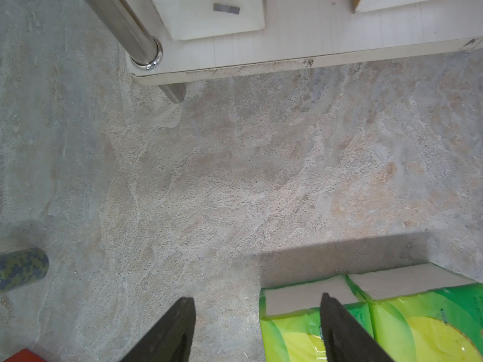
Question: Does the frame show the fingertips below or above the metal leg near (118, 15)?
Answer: below

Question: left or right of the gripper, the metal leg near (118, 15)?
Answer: left

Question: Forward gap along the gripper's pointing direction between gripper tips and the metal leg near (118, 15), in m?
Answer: 0.112

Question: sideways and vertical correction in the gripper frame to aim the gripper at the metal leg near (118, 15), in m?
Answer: left 0.095, up 0.125

